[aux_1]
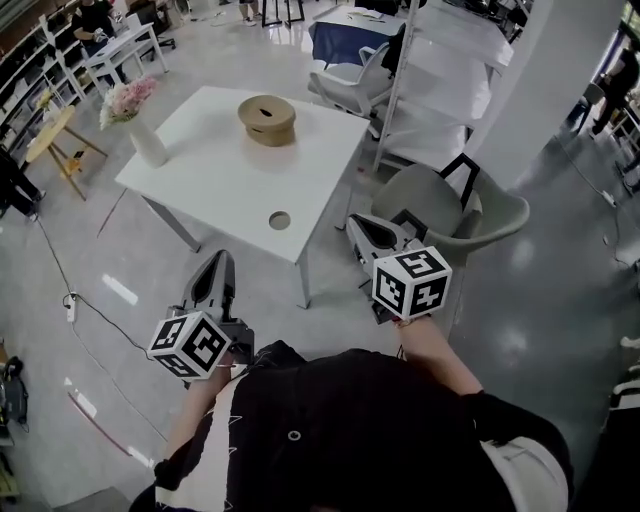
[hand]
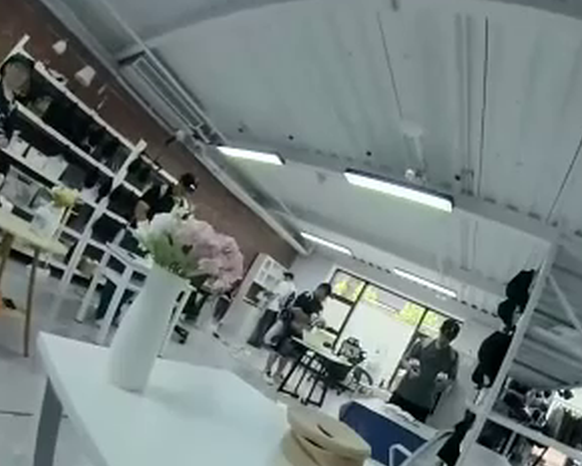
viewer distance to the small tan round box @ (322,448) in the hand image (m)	0.47
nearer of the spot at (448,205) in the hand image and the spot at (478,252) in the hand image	spot at (448,205) in the hand image
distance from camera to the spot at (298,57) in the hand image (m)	2.76
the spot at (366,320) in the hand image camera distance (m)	4.39
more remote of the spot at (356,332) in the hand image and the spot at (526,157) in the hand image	spot at (356,332) in the hand image
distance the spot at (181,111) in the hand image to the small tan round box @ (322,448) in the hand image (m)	4.97
